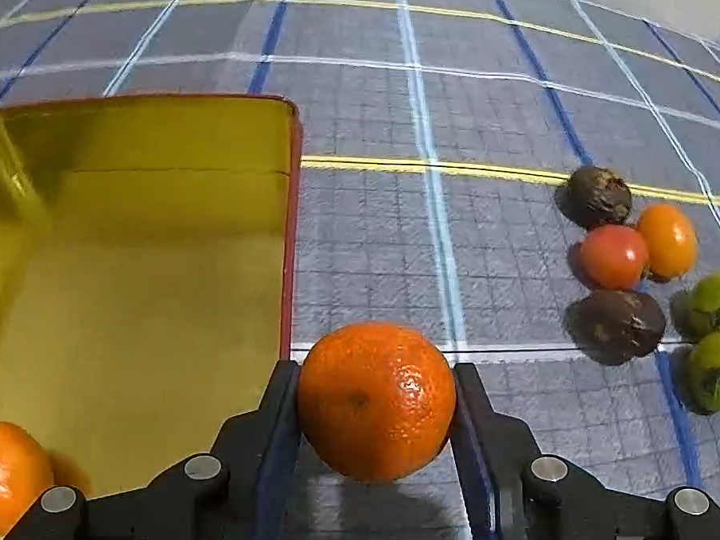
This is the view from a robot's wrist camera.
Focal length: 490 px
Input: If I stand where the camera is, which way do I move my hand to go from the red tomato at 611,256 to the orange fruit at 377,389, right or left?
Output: left
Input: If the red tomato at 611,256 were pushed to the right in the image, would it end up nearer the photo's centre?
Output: no
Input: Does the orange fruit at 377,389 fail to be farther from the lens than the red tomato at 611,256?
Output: yes
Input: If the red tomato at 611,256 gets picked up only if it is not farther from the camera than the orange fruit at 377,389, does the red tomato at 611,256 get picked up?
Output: no
